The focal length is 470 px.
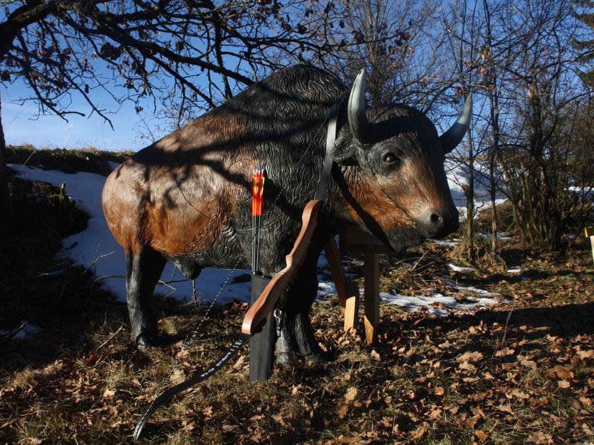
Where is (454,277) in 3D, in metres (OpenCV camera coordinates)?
(2.50, 0.88, 7.52)

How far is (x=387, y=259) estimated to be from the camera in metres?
8.06

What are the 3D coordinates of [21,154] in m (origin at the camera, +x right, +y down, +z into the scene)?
(-4.54, -1.12, 7.65)

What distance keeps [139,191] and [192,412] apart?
1.73m

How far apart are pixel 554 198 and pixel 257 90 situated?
762cm

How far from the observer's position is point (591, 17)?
979 cm

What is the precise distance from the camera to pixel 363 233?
4.15 metres

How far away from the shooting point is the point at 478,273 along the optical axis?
311 inches

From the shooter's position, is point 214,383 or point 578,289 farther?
point 578,289

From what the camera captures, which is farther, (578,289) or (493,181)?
(493,181)

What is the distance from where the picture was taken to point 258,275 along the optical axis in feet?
10.2

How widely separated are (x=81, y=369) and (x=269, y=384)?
156 cm

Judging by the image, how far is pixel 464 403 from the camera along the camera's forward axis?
2991 millimetres

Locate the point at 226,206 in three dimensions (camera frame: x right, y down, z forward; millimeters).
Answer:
(-494, -112, 3268)

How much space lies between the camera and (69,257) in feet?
18.8

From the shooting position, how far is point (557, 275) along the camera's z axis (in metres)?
7.56

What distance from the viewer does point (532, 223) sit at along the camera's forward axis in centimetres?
922

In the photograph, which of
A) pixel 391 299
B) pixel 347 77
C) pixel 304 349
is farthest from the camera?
pixel 347 77

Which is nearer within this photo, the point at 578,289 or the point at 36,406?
the point at 36,406

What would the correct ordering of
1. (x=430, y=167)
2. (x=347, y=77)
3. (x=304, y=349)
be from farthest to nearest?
(x=347, y=77) → (x=304, y=349) → (x=430, y=167)

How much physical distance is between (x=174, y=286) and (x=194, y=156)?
2.82m

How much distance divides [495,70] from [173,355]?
293 inches

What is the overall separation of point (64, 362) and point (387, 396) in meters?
2.50
